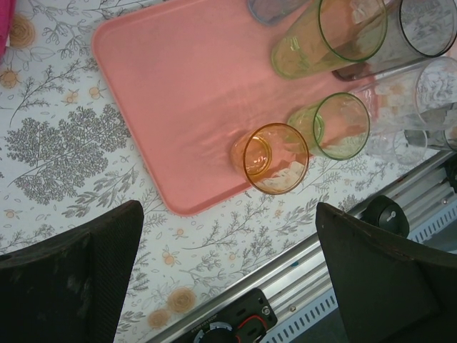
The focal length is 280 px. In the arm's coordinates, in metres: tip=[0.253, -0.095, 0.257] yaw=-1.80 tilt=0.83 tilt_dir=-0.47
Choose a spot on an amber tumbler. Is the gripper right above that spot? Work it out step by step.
Amber tumbler: at (275, 157)
Going straight down, the gripper lands at: (184, 174)
Error right in the image ≈ 0.133 m
Error up in the image ≈ 0.023 m
Image right, in the arm's axes = (cos(yaw), sin(yaw)) = (cos(-1.80), sin(-1.80)) = (-0.227, -0.974)
Image up, in the arm's axes = (-sin(yaw), cos(yaw)) = (0.974, -0.227)
Move = error right × image right + error up × image up = 0.133 × (-0.227, -0.974) + 0.023 × (0.974, -0.227) = (-0.008, -0.135) m
New position = tip + move = (0.253, -0.095) + (-0.008, -0.135) = (0.245, -0.230) m
Distance to move = √((-0.008)² + (-0.135)²) = 0.135 m
Lined up (within 0.02 m)? 0.135 ≥ 0.02, so no
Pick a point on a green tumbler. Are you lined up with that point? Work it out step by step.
Green tumbler: at (341, 125)
Going straight down, the gripper lands at: (184, 174)
Error right in the image ≈ 0.228 m
Error up in the image ≈ 0.071 m
Image right, in the arm's axes = (cos(yaw), sin(yaw)) = (cos(-1.80), sin(-1.80)) = (-0.227, -0.974)
Image up, in the arm's axes = (-sin(yaw), cos(yaw)) = (0.974, -0.227)
Move = error right × image right + error up × image up = 0.228 × (-0.227, -0.974) + 0.071 × (0.974, -0.227) = (0.017, -0.238) m
New position = tip + move = (0.253, -0.095) + (0.017, -0.238) = (0.270, -0.333) m
Distance to move = √(0.017² + (-0.238)²) = 0.239 m
Lined up (within 0.02 m)? 0.239 ≥ 0.02, so no
